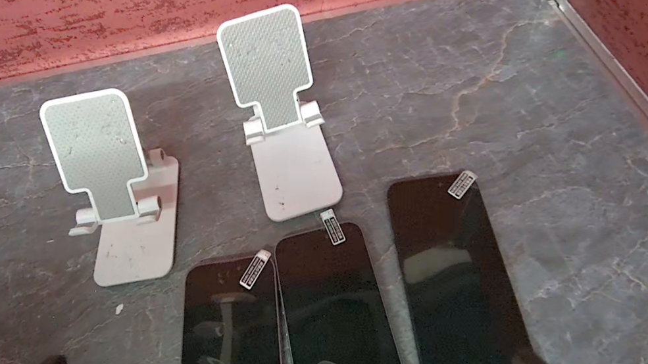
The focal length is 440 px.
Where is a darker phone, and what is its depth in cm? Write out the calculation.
Position in the image: (463, 305)
Edges: (407, 296), (508, 275)
Apparent span = sqrt((508 - 407)^2 + (296 - 275)^2) = 103 px
True span ≈ 7.2 cm
Depth = focal length * true span / apparent span = 440 * 7.2 / 103 = 30.8 cm
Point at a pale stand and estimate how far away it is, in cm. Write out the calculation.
Position in the image: (129, 179)
Edges: (97, 91), (143, 280)
Apparent span = sqrt((143 - 97)^2 + (280 - 91)^2) = 195 px
True span ≈ 14.5 cm
Depth = focal length * true span / apparent span = 440 * 14.5 / 195 = 32.7 cm
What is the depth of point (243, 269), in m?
0.342
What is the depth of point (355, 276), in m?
0.327
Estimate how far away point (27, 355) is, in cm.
33.7
